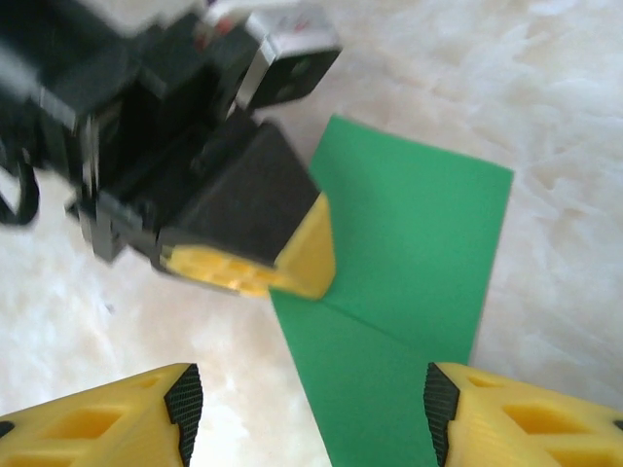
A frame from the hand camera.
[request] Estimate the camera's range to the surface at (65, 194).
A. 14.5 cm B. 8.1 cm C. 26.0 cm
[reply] C.
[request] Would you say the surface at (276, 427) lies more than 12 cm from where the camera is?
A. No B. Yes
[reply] B.
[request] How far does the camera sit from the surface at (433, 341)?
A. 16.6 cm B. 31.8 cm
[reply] A.
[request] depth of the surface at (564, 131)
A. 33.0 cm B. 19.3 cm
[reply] B.
